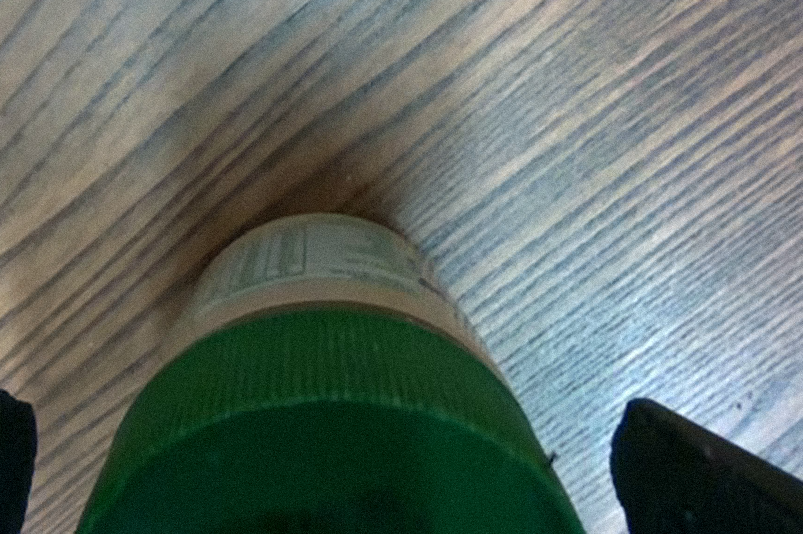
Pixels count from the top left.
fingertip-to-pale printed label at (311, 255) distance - 3 cm.
